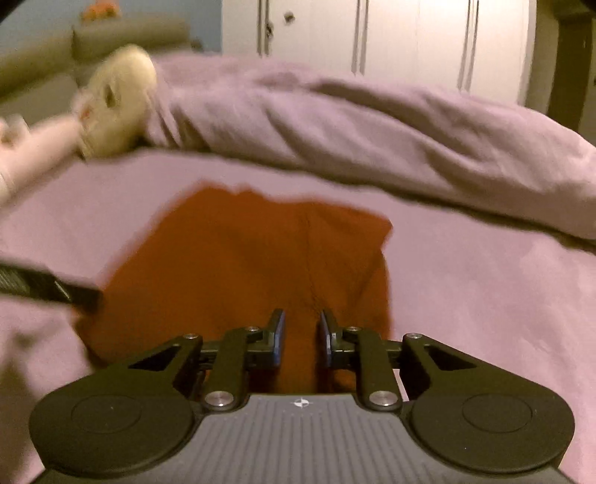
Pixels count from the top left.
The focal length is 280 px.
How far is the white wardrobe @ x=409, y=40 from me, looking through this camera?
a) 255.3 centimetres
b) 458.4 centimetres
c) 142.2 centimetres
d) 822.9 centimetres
c
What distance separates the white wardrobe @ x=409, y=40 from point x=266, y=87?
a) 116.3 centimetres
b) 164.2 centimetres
b
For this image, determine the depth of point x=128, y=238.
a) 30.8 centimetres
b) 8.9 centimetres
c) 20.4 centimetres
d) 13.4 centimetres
a
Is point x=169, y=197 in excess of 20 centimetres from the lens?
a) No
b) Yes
b
